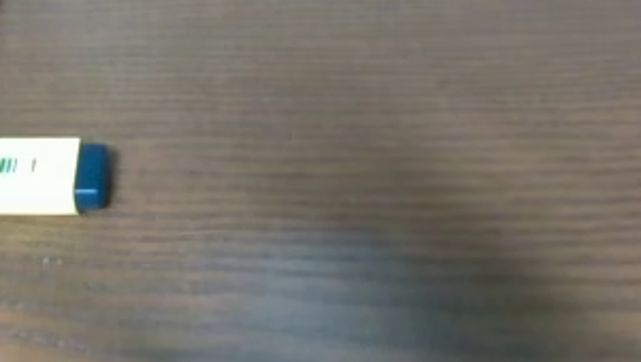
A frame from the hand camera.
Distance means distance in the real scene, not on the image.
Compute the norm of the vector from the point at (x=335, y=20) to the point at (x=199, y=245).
11.1 cm.
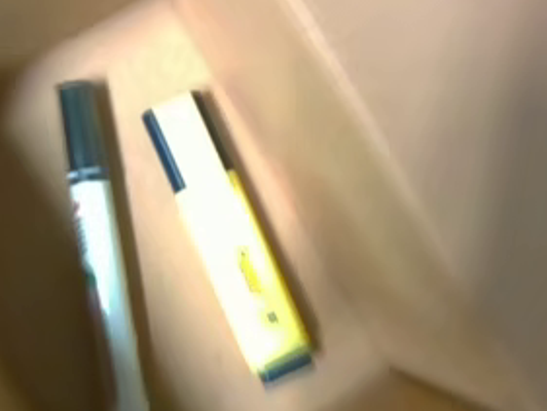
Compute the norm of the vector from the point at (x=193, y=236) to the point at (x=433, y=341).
9.3 cm.
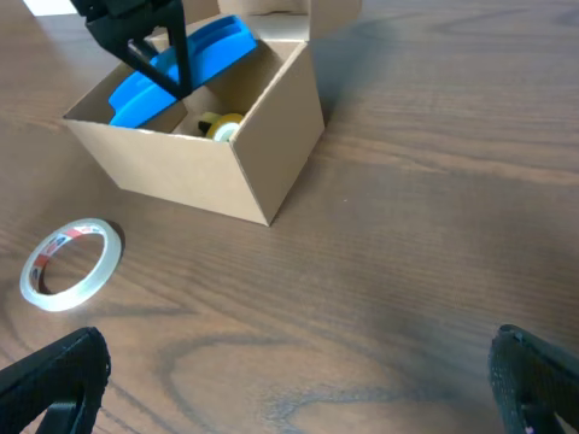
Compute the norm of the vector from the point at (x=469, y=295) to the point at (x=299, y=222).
14.7 cm.
